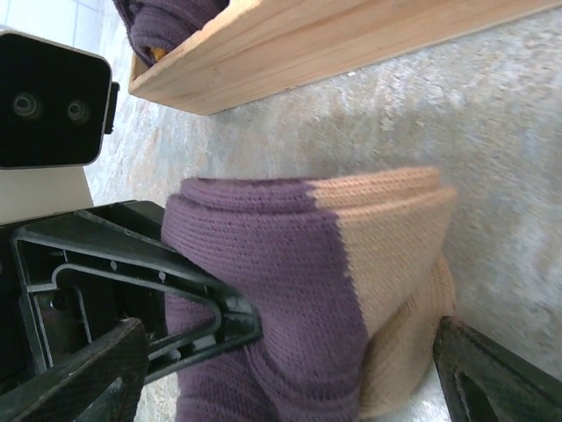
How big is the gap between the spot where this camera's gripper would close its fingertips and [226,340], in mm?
20

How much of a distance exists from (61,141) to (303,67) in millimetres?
96

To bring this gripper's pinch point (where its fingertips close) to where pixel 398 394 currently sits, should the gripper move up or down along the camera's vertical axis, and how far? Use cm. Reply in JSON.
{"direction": "down", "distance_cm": 1.7}

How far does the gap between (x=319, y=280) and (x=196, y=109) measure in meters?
0.167

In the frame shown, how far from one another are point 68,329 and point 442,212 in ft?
0.387

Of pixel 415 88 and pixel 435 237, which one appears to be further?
pixel 415 88

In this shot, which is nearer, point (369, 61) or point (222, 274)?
point (222, 274)

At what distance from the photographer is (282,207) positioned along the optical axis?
0.076 meters

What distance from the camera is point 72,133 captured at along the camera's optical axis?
5.07 inches

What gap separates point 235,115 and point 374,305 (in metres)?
0.150

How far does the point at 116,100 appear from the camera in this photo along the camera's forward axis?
14.3 centimetres

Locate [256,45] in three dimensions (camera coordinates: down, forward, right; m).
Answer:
(-0.059, 0.121, -0.010)

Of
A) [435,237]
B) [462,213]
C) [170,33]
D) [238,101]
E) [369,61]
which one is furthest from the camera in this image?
[238,101]

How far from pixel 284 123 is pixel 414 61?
6.7 centimetres

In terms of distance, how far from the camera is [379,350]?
93 millimetres

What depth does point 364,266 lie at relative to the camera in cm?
7.4

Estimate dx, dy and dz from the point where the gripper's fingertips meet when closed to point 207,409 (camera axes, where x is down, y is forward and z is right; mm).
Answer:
(20, 0, -23)

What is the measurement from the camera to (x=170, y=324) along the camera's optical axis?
0.114 meters

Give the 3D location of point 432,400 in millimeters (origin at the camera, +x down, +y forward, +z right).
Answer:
(54, 98, 43)

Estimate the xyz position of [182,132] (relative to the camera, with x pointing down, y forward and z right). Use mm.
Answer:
(-59, 255, -76)

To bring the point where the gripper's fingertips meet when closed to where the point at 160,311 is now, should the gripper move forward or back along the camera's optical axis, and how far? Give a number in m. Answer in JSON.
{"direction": "forward", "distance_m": 0.041}

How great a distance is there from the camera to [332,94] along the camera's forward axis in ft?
0.461

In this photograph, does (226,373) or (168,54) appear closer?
(226,373)

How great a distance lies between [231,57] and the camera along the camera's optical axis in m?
0.133

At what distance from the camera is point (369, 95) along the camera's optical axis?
126 mm

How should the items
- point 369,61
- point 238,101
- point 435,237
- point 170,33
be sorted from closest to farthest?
1. point 435,237
2. point 369,61
3. point 170,33
4. point 238,101
